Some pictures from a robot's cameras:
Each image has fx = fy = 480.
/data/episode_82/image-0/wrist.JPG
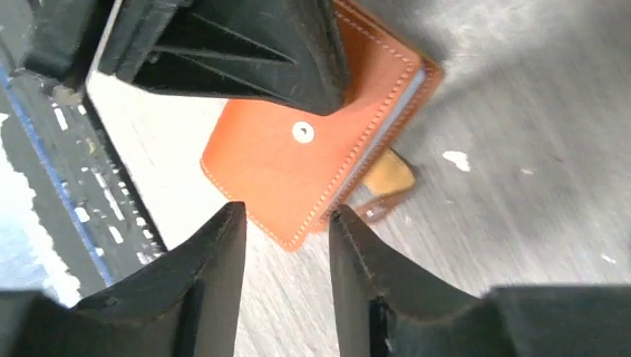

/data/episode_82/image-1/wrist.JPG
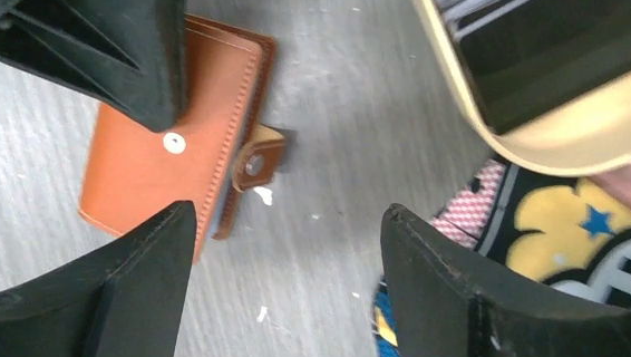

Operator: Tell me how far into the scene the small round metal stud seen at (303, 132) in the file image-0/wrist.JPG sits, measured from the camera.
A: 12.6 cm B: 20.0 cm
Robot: B
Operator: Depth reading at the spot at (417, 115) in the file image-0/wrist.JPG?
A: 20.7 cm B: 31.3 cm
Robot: A
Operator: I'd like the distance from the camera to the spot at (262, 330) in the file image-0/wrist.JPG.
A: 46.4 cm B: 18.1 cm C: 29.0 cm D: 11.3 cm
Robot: C
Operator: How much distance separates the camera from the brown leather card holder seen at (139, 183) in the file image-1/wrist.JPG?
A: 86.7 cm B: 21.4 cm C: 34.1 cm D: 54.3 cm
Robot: B
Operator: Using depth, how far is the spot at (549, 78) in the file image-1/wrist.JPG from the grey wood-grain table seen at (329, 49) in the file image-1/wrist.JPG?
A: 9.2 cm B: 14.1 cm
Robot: A
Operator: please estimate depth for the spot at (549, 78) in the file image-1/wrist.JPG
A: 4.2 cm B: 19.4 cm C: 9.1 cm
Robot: B
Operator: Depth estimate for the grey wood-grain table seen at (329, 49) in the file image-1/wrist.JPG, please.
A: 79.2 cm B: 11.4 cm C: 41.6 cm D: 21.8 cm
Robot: D
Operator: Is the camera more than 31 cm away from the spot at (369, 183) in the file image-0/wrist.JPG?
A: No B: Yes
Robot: A
